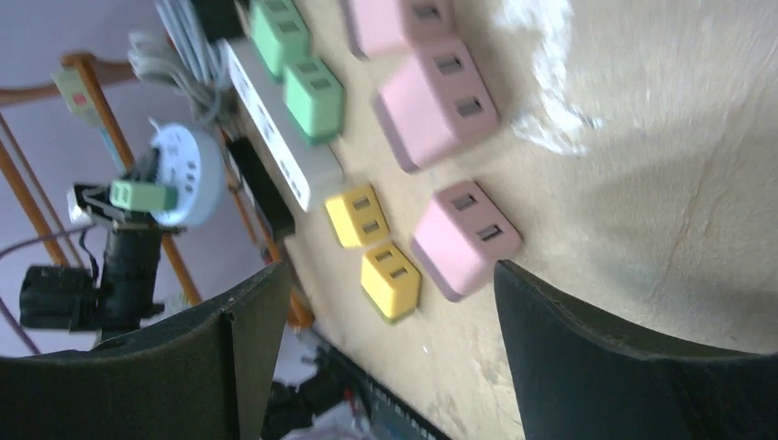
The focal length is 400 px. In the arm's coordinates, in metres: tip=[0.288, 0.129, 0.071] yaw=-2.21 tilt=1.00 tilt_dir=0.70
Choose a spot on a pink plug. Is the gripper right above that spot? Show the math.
Pink plug: at (465, 236)
Spot straight below the gripper: (481, 224)
Offset right in the picture ≈ -0.002 m
Offset up in the picture ≈ -0.004 m
Picture right, in the arm's axes = (cos(yaw), sin(yaw)) = (cos(-2.21), sin(-2.21)) = (-0.597, -0.803)
Picture up, in the arm's axes = (-sin(yaw), cos(yaw)) = (0.803, -0.597)
Move = offset right · picture right + offset up · picture up = -0.002 · (-0.597, -0.803) + (-0.004) · (0.803, -0.597) = (-0.002, 0.004) m
Goal = tip + move = (0.288, 0.129) + (-0.002, 0.004) = (0.286, 0.133) m
Distance to move = √((-0.002)² + 0.004²) = 0.004 m
Lined up (within 0.02 m)? 0.004 < 0.02, so yes
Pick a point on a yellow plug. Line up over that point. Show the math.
Yellow plug: at (390, 279)
Spot straight below the gripper: (481, 224)
Offset right in the picture ≈ -0.065 m
Offset up in the picture ≈ -0.091 m
Picture right, in the arm's axes = (cos(yaw), sin(yaw)) = (cos(-2.21), sin(-2.21)) = (-0.597, -0.803)
Picture up, in the arm's axes = (-sin(yaw), cos(yaw)) = (0.803, -0.597)
Move = offset right · picture right + offset up · picture up = -0.065 · (-0.597, -0.803) + (-0.091) · (0.803, -0.597) = (-0.034, 0.107) m
Goal = tip + move = (0.288, 0.129) + (-0.034, 0.107) = (0.254, 0.236) m
Distance to move = √((-0.034)² + 0.107²) = 0.112 m
Lined up before the move (within 0.02 m)? 0.112 ≥ 0.02, so no
